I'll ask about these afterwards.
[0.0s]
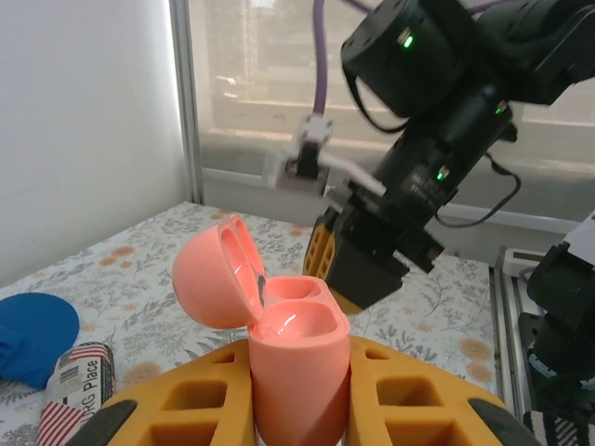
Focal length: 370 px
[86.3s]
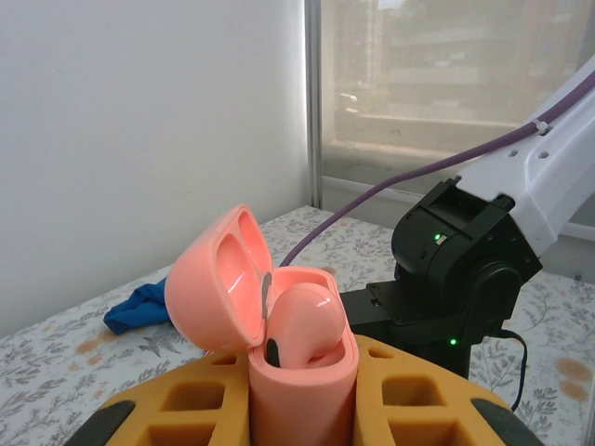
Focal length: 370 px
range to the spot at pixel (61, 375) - 20 inches.
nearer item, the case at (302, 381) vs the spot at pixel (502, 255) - The case at (302, 381).
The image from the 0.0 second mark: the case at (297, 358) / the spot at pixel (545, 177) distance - 31 inches.
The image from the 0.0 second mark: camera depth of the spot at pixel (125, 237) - 29 inches.
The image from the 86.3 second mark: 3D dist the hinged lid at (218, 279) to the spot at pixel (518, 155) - 9 inches.
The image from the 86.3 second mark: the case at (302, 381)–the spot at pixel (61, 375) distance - 23 inches.
